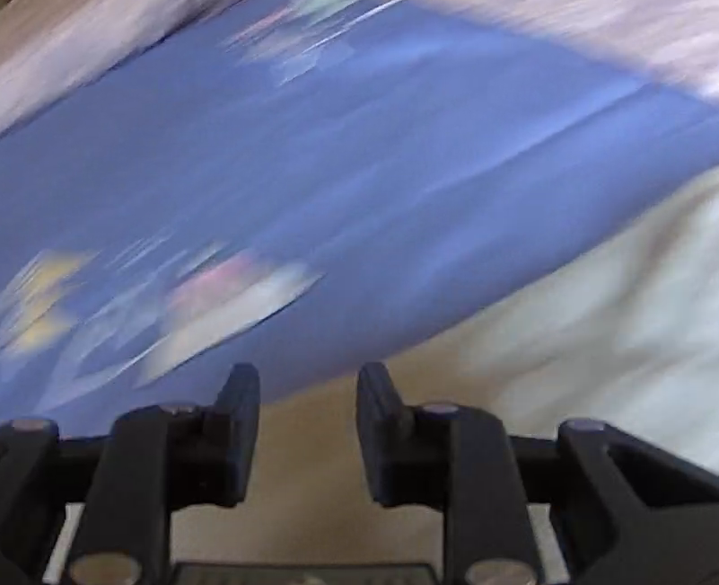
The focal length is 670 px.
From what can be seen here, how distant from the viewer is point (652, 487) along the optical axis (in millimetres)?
79

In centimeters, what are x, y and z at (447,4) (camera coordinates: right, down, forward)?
(7.9, -24.8, 54.6)

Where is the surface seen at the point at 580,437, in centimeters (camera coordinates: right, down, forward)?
(3.1, 2.0, 8.9)

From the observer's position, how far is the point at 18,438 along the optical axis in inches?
3.22

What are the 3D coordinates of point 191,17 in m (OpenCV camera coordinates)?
(-0.205, -0.336, 0.761)

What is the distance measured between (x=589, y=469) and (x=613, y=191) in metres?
0.230

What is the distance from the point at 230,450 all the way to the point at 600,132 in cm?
28.5

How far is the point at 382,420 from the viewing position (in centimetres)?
10.2

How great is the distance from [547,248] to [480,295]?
0.116ft

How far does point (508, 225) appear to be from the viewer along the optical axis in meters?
0.299

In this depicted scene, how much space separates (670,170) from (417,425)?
0.232 meters

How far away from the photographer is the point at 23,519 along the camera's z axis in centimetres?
6.9

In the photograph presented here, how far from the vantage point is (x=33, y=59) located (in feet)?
2.357

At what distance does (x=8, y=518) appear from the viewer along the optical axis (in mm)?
65

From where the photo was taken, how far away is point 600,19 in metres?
0.416

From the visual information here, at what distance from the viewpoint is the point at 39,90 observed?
728 mm
